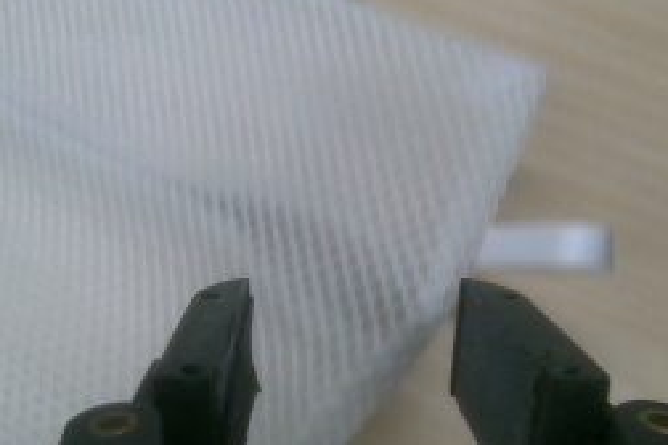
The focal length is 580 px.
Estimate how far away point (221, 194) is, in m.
0.163
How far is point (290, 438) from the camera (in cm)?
14.3
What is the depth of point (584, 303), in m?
0.163
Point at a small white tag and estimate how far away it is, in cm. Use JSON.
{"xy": [547, 247], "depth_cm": 16.6}
